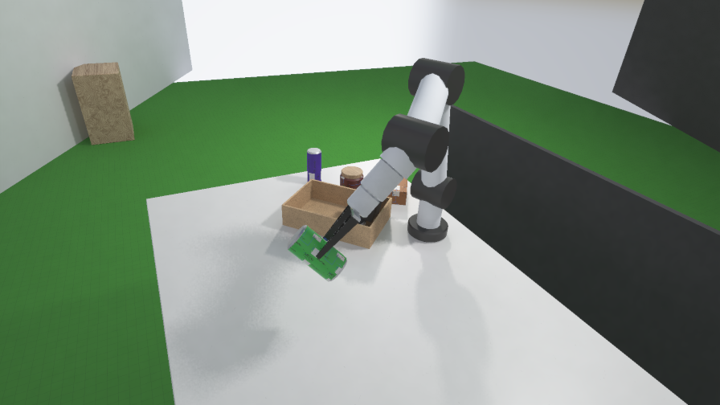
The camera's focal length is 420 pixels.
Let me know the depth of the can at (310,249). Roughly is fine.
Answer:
approx. 88 cm
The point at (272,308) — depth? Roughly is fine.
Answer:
approx. 103 cm
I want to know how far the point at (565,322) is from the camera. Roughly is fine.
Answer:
approx. 104 cm
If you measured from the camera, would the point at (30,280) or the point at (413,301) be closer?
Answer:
the point at (413,301)
